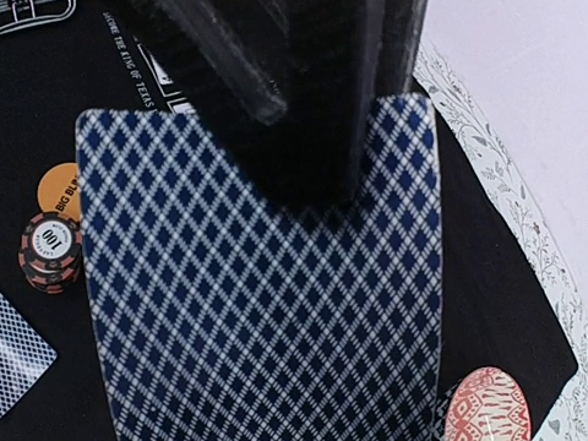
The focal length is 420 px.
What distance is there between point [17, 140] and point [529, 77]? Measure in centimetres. Somewhere around 61.9cm.
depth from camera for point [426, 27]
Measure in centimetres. The depth is 61.7cm.
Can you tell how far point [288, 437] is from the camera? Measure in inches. It's roughly 2.4in from the lens.
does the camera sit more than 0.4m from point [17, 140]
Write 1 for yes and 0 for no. 0
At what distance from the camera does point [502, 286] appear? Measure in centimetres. It's about 43.7cm away.
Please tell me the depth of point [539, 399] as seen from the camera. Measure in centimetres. Roughly 39.7cm.
